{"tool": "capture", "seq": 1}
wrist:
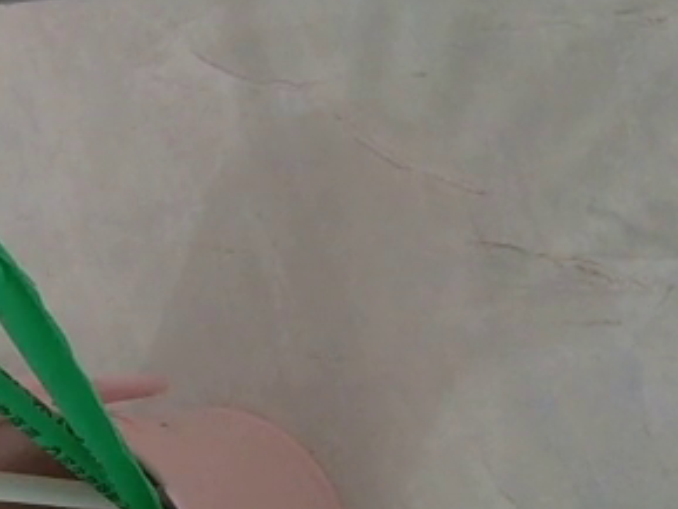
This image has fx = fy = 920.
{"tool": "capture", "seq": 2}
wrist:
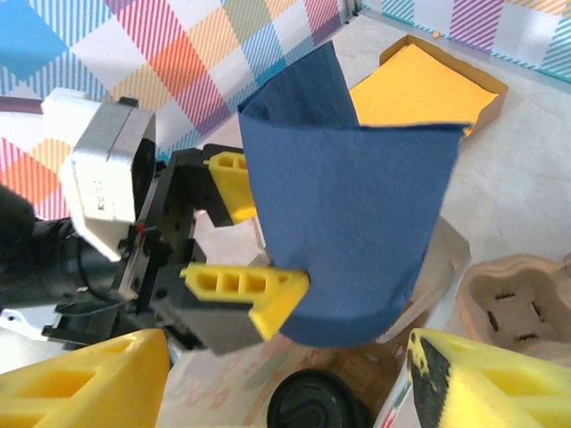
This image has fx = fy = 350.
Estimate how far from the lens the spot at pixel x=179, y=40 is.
It's roughly 25.0 inches from the lens.
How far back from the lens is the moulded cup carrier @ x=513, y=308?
Looks like 14.9 inches.
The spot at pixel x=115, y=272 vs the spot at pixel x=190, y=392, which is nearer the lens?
The closer one is the spot at pixel x=115, y=272.
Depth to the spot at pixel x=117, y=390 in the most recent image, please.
That's 2.7 inches.
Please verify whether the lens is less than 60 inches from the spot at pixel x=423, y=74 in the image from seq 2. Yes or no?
Yes
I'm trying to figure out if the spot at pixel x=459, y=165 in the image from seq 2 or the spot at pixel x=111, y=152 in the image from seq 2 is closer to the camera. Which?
The spot at pixel x=111, y=152 in the image from seq 2 is closest.
